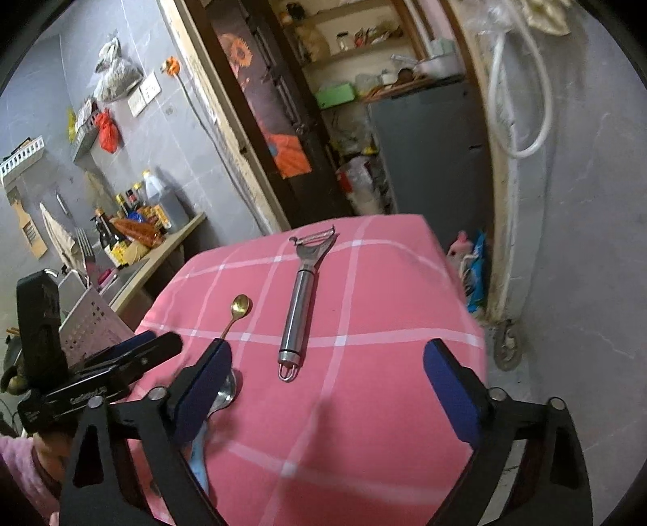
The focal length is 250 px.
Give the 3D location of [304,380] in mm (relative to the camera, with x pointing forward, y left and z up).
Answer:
(173, 15, -80)

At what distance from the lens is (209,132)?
58.2 centimetres

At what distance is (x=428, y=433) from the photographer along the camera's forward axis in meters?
0.11

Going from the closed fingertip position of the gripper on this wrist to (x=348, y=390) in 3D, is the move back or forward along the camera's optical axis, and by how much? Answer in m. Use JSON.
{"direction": "forward", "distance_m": 0.023}

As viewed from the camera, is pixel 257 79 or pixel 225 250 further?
pixel 257 79

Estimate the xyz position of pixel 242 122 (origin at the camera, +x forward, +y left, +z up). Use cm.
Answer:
(61.7, 24.4, 44.6)

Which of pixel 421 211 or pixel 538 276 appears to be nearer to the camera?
pixel 538 276

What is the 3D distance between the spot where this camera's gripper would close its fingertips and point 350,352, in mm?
55

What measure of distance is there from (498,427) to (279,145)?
5.153 feet

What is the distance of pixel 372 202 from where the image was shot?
1540mm

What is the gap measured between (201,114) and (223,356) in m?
0.73

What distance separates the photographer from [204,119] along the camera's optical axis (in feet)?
1.82

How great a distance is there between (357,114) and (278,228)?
132.1 cm

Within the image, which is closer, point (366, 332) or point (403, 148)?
point (366, 332)

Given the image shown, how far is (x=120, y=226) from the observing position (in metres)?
0.61

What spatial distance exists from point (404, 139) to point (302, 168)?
764 millimetres

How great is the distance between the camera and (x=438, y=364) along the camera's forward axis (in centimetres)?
9.0

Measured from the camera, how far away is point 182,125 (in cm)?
56.8

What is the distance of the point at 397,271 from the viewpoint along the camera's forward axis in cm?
21.0

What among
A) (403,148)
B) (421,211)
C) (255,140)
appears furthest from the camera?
(421,211)

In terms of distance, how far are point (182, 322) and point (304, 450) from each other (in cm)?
26.3

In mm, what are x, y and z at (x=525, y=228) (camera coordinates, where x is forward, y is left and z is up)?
(544, -585, 130)

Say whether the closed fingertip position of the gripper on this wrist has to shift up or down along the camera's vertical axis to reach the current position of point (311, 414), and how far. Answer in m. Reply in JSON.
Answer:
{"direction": "down", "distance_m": 0.057}

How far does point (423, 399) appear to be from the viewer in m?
0.13

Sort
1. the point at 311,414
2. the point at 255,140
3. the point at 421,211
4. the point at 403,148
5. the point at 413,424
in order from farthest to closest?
the point at 421,211, the point at 403,148, the point at 255,140, the point at 311,414, the point at 413,424

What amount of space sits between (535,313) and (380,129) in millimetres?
865

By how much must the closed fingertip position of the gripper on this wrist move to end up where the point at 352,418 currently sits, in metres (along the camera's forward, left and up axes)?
(0.005, -0.015, -0.053)
